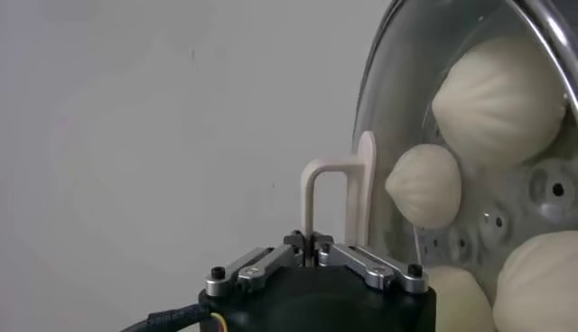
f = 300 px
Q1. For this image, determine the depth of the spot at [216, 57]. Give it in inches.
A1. 19.5

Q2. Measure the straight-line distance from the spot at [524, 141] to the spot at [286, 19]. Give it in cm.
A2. 42.5

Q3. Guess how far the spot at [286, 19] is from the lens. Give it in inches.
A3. 19.2

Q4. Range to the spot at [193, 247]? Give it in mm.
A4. 567

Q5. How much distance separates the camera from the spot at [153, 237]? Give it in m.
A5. 0.561

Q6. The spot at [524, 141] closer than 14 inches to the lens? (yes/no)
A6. Yes.

